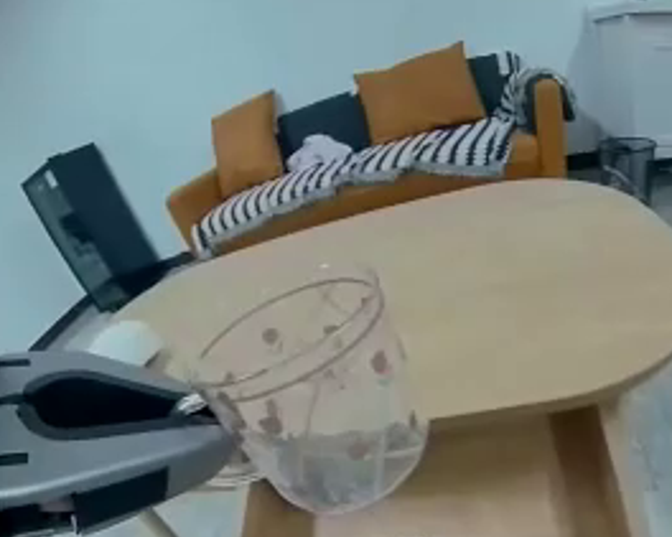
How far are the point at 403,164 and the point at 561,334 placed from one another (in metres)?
1.259

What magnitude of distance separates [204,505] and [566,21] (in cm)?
239.7

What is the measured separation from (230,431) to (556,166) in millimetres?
1481

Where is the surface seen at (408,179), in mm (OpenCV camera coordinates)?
(266, -345, 1469)

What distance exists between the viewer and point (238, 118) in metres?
2.080

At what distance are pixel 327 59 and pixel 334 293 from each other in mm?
2064

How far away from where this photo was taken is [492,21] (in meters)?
1.664

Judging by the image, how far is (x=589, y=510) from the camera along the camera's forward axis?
232 millimetres

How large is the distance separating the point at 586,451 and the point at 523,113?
4.594ft

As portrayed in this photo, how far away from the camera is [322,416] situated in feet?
0.472

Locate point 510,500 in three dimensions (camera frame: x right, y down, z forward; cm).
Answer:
(14.9, 20.2, 27.2)

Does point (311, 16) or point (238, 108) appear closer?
point (311, 16)

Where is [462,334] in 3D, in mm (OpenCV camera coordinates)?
(112, 58, 328)

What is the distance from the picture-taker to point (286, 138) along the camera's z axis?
2.080 m

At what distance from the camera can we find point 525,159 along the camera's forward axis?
130.0 centimetres

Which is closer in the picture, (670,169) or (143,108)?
(670,169)

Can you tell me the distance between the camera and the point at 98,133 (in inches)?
96.45

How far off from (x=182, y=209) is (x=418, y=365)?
175.3cm

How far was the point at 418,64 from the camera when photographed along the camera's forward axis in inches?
67.05

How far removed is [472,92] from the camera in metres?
1.675

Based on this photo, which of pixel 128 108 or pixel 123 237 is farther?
pixel 123 237

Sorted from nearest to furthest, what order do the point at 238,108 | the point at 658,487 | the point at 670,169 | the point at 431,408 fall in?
the point at 431,408
the point at 658,487
the point at 670,169
the point at 238,108

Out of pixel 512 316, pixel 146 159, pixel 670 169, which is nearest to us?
pixel 512 316
